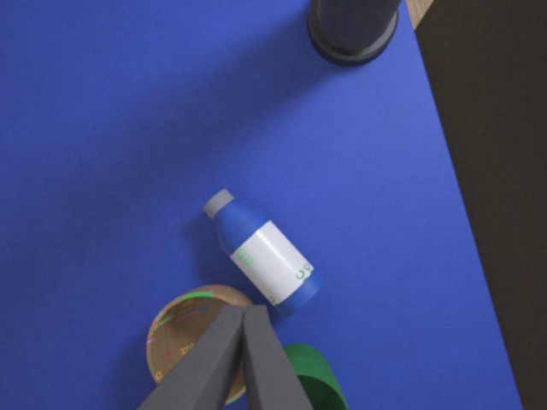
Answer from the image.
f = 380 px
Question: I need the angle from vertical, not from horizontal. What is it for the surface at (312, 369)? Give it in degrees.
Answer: 3

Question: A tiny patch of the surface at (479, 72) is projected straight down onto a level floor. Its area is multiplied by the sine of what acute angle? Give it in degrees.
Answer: 0

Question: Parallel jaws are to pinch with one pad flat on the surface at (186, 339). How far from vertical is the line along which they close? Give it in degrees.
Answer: 0

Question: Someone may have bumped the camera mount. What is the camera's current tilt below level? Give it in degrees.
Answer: 86

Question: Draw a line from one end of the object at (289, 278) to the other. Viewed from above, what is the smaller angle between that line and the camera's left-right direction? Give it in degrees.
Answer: 47

